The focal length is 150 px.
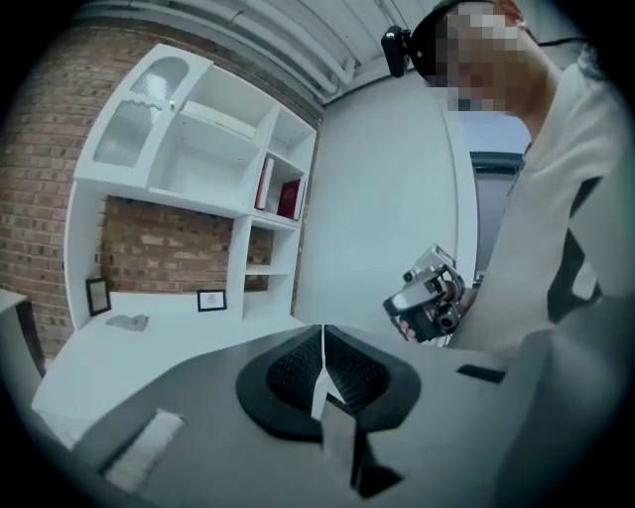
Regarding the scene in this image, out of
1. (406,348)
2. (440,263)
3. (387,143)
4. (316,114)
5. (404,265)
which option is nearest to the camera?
(406,348)

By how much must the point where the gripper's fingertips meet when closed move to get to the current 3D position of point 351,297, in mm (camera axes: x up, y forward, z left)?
(-246, 866, -202)

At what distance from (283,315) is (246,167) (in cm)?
84.5

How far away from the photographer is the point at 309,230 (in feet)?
4.104

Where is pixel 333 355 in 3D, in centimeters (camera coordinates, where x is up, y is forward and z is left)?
(-7.2, 9.3, -0.9)

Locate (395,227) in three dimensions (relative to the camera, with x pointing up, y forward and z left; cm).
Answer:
(15.2, 84.9, -45.4)

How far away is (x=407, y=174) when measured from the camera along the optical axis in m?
0.812

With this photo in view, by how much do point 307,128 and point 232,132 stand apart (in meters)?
0.496

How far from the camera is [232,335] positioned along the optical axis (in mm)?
526

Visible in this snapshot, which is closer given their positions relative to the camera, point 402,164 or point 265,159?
point 265,159

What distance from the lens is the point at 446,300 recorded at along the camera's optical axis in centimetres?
19.1

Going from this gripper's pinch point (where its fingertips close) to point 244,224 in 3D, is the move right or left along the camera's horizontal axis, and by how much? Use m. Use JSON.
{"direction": "left", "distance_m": 0.356}

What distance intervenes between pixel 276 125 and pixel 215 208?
0.667 m

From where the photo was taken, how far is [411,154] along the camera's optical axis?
31.22 inches

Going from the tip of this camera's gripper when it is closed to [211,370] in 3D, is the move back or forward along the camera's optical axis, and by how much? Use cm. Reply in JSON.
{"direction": "back", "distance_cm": 6.6}

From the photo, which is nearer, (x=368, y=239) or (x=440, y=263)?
(x=440, y=263)

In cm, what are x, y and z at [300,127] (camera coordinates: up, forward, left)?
(78.4, 77.4, 12.7)

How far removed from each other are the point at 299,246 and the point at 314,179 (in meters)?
0.624

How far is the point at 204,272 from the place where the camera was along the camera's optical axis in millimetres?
728

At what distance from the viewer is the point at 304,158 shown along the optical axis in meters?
0.848

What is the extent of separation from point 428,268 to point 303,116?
1590mm

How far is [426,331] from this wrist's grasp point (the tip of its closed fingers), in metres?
0.200

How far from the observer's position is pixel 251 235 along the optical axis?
92.7 centimetres

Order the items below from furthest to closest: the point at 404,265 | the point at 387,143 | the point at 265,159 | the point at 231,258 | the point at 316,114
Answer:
the point at 316,114 → the point at 387,143 → the point at 404,265 → the point at 231,258 → the point at 265,159

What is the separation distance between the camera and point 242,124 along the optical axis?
497 mm

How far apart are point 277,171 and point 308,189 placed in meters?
0.471

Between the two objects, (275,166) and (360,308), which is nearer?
(275,166)
